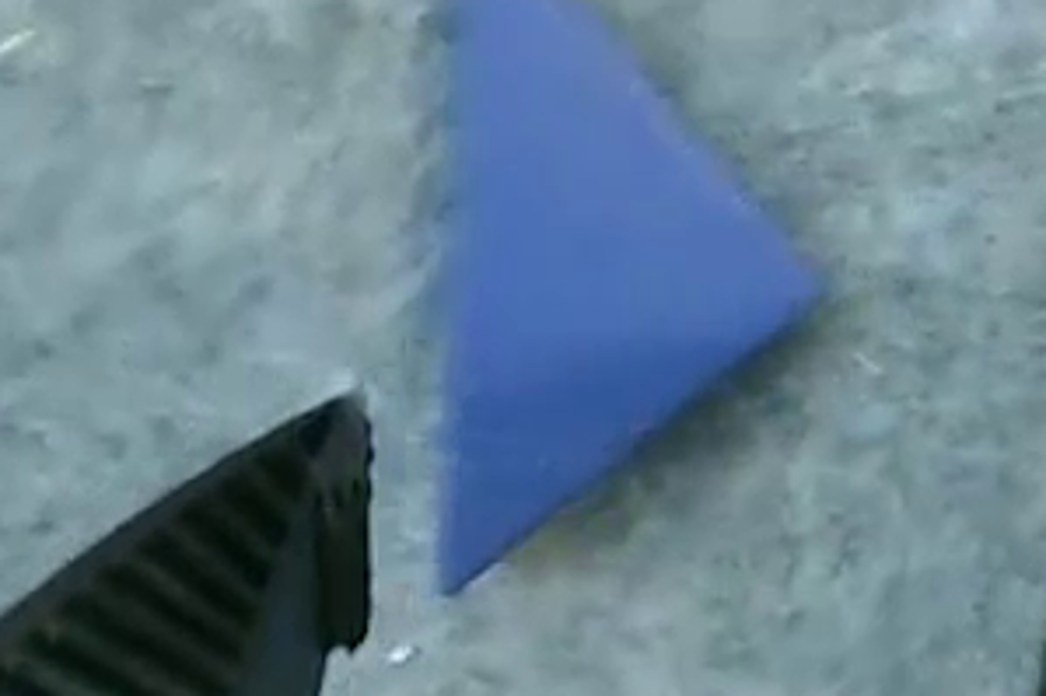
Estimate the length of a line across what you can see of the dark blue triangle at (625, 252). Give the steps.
True size: about 3.2 cm
Edge pixels: (444, 251), (797, 254)
Size in pixels = sqrt((797 - 444)^2 + (254 - 251)^2) = 353 px
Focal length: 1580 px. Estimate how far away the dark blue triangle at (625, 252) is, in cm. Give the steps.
Distance = focal length * true size / size in pixels = 1580 * 3.2 / 353 = 14.3 cm
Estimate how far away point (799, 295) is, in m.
0.140
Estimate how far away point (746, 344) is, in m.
0.142
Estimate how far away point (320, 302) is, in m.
0.159
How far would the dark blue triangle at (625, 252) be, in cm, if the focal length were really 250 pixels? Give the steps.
Distance = focal length * true size / size in pixels = 250 * 3.2 / 353 = 2.3 cm
